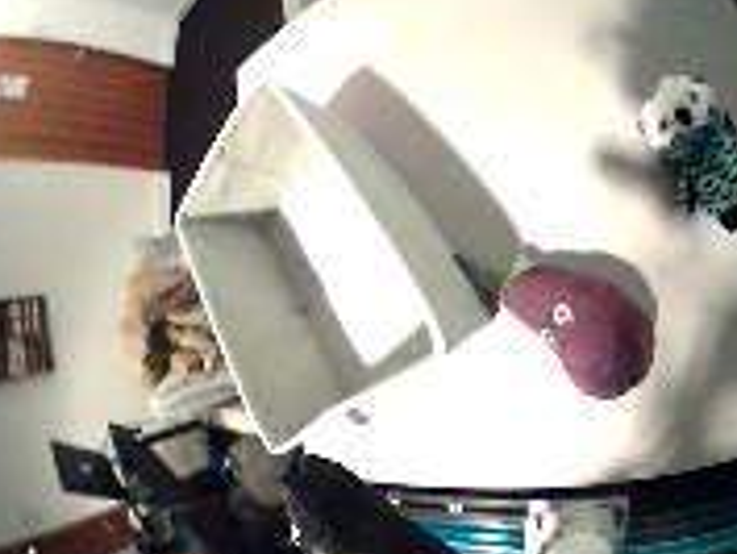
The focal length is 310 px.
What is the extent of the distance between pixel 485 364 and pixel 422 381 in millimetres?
82

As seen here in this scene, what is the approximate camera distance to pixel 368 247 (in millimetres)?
397

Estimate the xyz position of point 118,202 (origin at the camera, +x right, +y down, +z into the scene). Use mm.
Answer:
(-2021, -663, 2116)

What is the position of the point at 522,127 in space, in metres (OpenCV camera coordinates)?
(0.165, -0.166, 0.305)

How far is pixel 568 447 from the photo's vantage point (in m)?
0.27

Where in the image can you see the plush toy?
(701, 147)

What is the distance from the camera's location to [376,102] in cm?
40.3

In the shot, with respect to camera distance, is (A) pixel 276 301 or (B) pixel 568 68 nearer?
(B) pixel 568 68

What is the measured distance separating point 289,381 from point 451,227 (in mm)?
261

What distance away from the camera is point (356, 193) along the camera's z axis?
0.740ft

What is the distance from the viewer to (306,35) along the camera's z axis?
0.48 metres

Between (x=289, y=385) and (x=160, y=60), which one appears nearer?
(x=289, y=385)

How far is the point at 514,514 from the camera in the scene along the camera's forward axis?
33.4cm

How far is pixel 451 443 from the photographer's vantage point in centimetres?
34.4

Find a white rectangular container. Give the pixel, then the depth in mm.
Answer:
[326, 218], 434 mm

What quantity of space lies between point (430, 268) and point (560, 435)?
23.7 centimetres

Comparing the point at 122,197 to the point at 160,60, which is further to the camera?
the point at 160,60

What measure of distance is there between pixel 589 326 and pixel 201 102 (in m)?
2.93

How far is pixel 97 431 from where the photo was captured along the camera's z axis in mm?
1621

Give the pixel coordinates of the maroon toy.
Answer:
(580, 326)
